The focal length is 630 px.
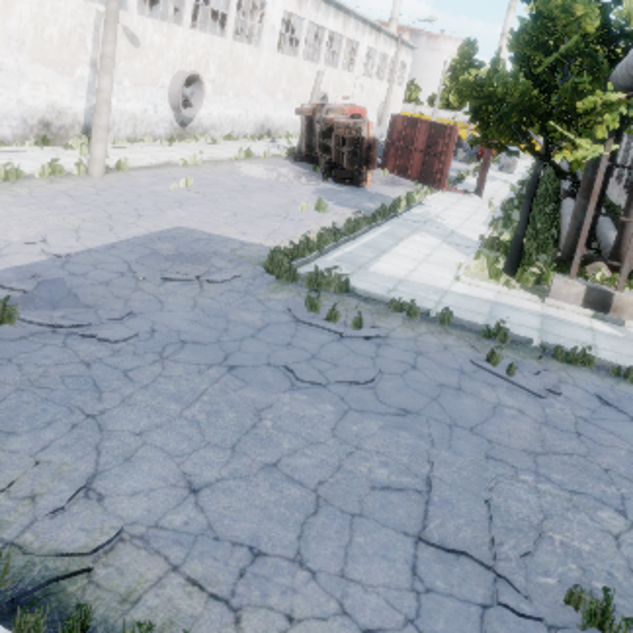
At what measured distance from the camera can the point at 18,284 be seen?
9756 millimetres

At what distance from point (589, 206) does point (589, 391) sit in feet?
17.9

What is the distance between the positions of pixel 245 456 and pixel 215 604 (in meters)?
1.91

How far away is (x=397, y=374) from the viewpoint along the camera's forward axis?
930cm

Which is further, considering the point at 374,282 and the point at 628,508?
the point at 374,282

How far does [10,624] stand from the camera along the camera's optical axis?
4.51 m

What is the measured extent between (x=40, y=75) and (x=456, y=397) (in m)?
19.2

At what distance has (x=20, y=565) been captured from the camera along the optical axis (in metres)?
4.92

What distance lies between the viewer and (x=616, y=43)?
43.0ft

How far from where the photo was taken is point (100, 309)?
31.2 ft

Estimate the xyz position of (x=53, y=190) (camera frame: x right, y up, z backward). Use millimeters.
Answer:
(-6918, 3383, -16041)

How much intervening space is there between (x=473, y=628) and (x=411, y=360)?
494 centimetres

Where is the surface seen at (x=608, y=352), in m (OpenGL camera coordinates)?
(5.41, -0.58, -11.87)

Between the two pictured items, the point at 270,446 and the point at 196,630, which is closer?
the point at 196,630

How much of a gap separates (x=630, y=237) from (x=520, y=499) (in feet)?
30.5

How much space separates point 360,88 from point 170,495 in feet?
172

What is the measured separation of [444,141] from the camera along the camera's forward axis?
95.6ft

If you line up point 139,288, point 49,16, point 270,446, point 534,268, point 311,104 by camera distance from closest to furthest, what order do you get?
point 270,446, point 139,288, point 534,268, point 49,16, point 311,104

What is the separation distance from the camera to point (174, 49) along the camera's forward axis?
27242 millimetres

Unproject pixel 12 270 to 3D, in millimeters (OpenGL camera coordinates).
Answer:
(-5010, 812, -10235)

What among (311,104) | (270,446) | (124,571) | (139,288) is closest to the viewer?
(124,571)

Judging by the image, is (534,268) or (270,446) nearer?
(270,446)

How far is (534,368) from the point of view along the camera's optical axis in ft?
34.0
